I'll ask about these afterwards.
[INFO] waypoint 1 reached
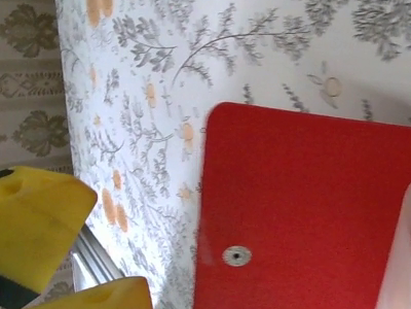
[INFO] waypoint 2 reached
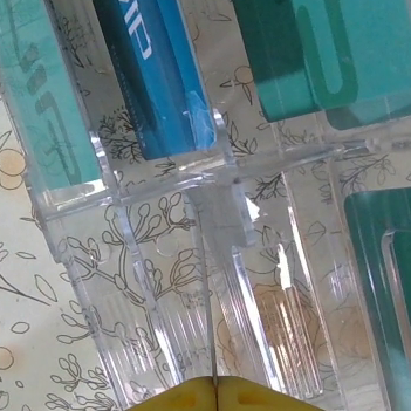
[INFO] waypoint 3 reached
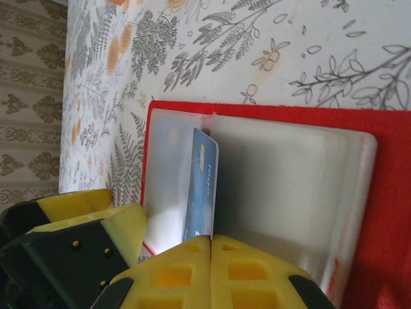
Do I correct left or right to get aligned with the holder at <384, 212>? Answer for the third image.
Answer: I'd say right.
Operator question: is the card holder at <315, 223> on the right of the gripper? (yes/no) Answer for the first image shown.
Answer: Yes.
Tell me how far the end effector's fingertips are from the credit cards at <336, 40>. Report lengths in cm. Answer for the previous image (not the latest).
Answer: Close to 7.1 cm.
